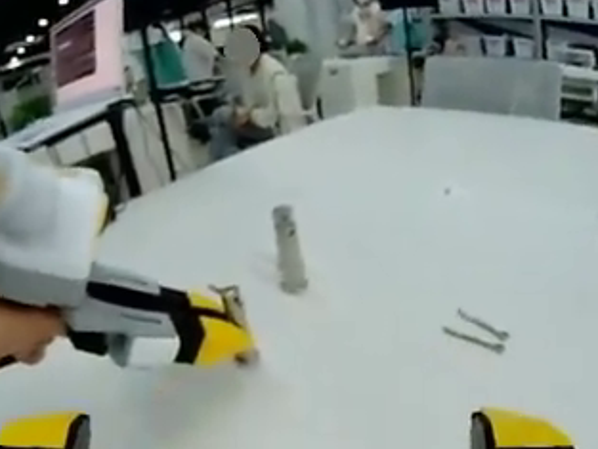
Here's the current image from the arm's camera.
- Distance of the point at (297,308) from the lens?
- Approximately 13.7 inches.
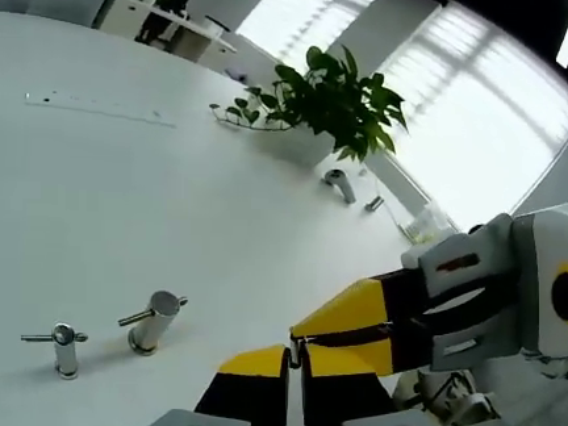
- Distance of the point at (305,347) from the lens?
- Approximately 4.4 inches.
